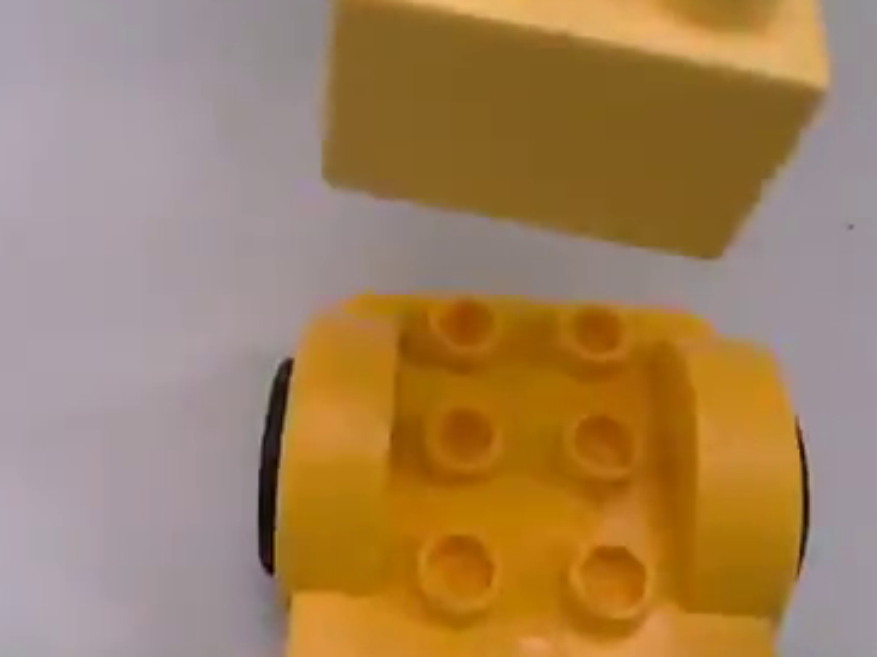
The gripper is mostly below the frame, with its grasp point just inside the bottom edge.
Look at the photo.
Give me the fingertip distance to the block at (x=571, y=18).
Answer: 6 centimeters.
